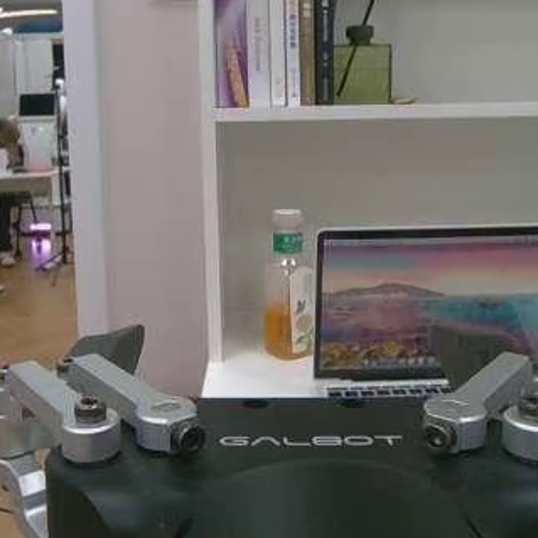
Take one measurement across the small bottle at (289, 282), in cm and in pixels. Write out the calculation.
Actual size ~ 20.3 cm
Edge pixels: (289, 209), (289, 358)
Size in the image = 358 - 209 = 149 px
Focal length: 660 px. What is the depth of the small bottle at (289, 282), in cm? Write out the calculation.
Depth = focal length * actual size / size in the image = 660 * 20.3 / 149 = 89.9 cm
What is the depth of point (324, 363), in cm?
79.9
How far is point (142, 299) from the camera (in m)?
1.16
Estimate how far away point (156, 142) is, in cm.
112.2
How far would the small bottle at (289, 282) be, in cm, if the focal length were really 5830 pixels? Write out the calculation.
Depth = focal length * actual size / size in the image = 5830 * 20.3 / 149 = 794.3 cm
